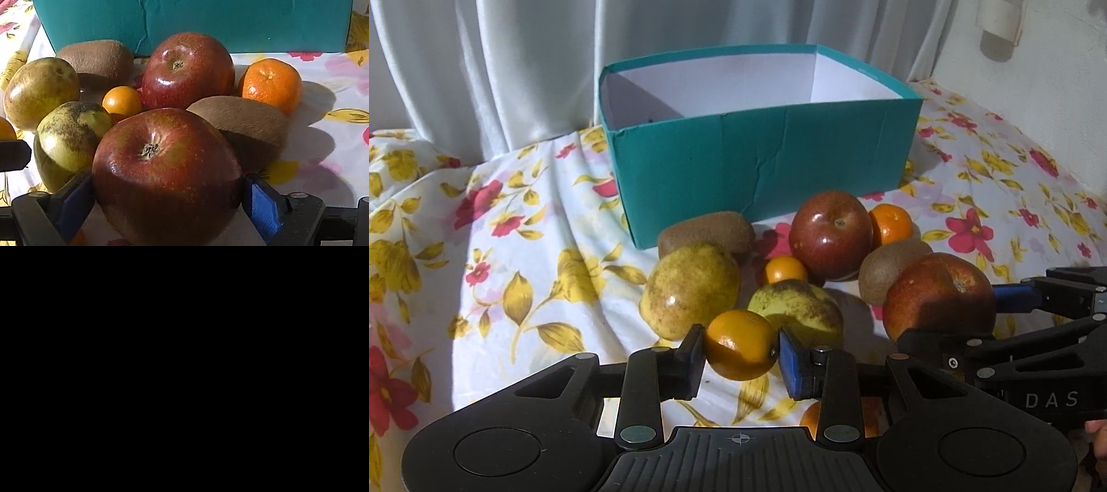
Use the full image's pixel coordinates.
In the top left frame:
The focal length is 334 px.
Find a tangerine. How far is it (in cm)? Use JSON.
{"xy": [270, 84], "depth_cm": 21.3}
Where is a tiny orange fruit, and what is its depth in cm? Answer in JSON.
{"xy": [121, 102], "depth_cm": 23.8}
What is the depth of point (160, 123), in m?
0.130
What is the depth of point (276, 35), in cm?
26.6
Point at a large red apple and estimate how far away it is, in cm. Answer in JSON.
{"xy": [167, 177], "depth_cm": 11.6}
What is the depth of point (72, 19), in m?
0.289
